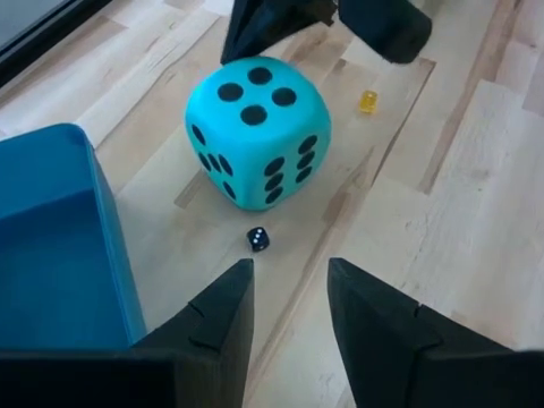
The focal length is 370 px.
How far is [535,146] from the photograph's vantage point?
326 millimetres

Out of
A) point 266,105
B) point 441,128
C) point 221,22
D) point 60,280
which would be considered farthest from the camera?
point 221,22

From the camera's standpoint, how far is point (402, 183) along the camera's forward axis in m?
0.306

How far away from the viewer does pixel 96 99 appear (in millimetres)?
346

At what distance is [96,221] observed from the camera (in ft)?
0.933

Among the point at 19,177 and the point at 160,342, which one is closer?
the point at 160,342

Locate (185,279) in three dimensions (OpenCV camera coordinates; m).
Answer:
(-0.063, 0.055, 0.263)

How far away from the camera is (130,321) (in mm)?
191

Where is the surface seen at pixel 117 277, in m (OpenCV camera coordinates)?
(-0.083, 0.039, 0.193)

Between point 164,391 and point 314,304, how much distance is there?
23.1 centimetres

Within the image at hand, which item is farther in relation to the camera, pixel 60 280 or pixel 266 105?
pixel 60 280

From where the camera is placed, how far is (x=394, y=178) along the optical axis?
30.8 centimetres

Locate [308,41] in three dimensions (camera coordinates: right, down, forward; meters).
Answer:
(0.039, -0.172, 0.390)

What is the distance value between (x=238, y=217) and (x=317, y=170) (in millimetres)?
79

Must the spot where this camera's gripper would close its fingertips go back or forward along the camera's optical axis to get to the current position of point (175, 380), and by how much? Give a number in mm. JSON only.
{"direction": "back", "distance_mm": 73}

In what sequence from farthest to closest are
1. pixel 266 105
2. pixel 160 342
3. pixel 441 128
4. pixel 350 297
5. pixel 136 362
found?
pixel 441 128, pixel 266 105, pixel 350 297, pixel 160 342, pixel 136 362

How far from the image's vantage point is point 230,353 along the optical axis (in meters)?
0.067

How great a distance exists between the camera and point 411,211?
29.3cm

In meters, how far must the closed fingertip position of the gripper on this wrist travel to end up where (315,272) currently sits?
0.163

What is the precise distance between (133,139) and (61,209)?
0.084 m

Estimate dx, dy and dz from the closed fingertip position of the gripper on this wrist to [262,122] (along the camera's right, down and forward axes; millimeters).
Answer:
(-12, -71, 122)

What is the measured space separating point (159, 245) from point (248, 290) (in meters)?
0.207

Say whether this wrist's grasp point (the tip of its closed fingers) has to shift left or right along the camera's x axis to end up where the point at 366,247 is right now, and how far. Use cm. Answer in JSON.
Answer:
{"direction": "right", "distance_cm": 6.5}

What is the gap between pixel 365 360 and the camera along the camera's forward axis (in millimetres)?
80

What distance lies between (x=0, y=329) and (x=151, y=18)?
34.0 centimetres

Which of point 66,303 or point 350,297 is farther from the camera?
point 66,303

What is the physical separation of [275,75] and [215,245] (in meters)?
0.130
